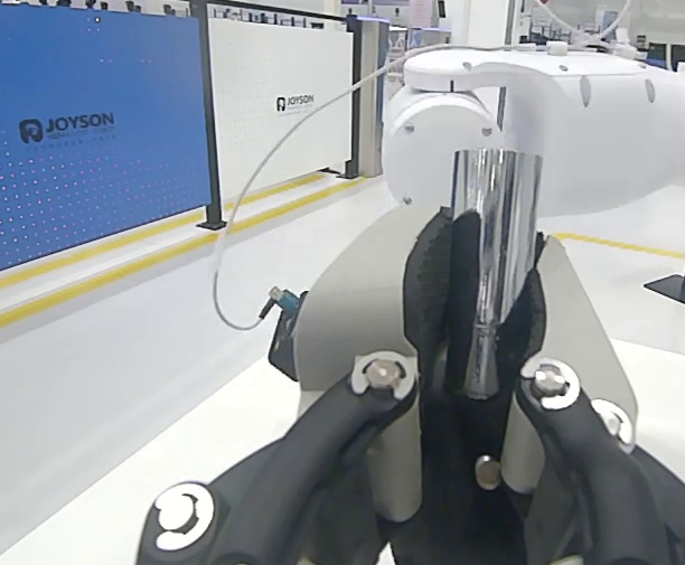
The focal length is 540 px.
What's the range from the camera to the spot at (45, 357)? I'd say 189 centimeters.
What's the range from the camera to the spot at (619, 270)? I'd say 255 centimeters.
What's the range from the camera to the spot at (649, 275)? I'd say 249 centimeters.
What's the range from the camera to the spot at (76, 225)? I'd say 242 centimeters.
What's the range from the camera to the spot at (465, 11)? I'd say 465 centimeters.
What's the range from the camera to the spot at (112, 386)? I'd say 172 centimeters.
